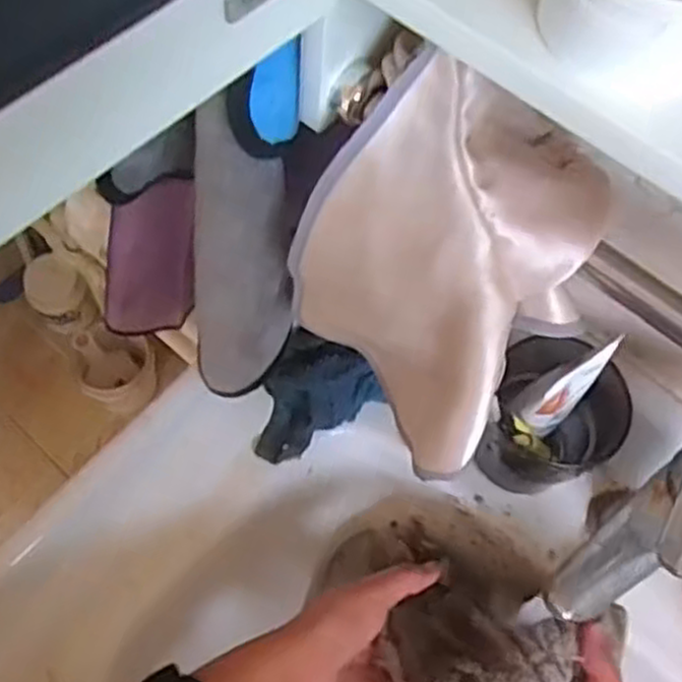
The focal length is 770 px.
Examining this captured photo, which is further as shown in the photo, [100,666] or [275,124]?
[100,666]

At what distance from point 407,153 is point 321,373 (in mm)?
246

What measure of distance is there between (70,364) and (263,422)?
900 millimetres

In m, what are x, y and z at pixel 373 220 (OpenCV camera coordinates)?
(0.015, -0.055, 0.353)

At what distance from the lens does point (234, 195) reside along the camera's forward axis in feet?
1.33

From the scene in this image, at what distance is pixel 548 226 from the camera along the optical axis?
0.33m

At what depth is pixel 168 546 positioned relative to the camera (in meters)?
0.54

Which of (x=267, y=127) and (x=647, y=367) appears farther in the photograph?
(x=647, y=367)

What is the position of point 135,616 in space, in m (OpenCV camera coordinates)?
(-0.140, 0.188, 0.529)

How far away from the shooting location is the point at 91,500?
513 millimetres

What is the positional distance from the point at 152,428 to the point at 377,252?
0.823ft

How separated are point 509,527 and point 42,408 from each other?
107.0cm

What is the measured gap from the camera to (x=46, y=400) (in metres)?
1.40

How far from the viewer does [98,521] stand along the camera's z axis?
1.694 ft

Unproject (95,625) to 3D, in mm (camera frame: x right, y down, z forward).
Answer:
(-164, 189, 516)

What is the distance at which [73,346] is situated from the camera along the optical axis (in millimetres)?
1336

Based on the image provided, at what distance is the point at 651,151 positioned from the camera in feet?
0.84

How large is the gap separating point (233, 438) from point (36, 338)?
1.00 meters

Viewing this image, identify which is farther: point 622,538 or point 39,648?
point 39,648

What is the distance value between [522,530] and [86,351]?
99.1 centimetres

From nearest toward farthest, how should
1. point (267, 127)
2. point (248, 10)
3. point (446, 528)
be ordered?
point (248, 10), point (267, 127), point (446, 528)

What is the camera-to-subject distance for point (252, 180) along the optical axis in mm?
403

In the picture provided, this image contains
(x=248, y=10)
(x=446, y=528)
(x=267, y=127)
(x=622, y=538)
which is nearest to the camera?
(x=248, y=10)
